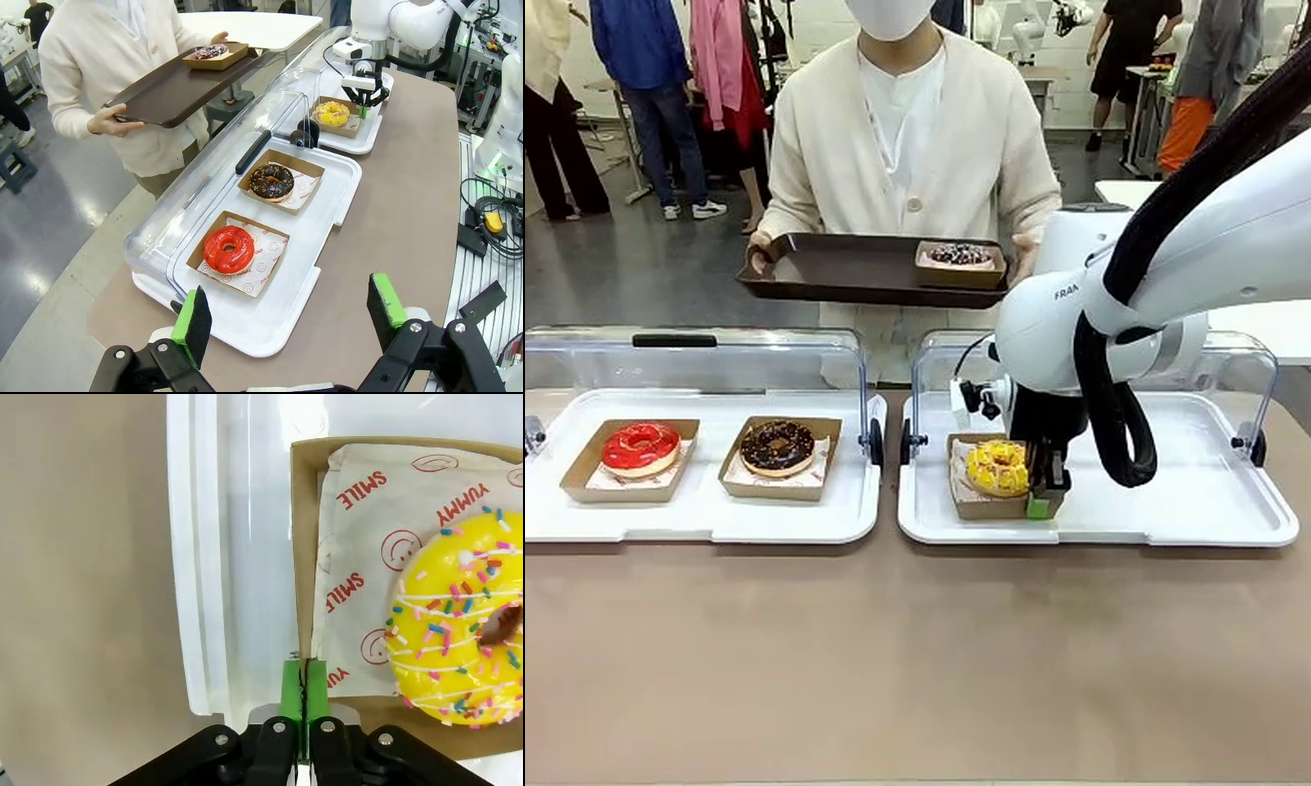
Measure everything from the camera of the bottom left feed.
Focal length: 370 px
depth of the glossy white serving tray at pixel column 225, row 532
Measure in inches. Its depth is about 5.8 inches.
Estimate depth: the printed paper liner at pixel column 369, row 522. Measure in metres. Around 0.132 metres.
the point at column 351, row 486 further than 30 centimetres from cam no
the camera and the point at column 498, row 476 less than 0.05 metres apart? no
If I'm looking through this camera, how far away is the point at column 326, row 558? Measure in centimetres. It's 14.8 centimetres away.
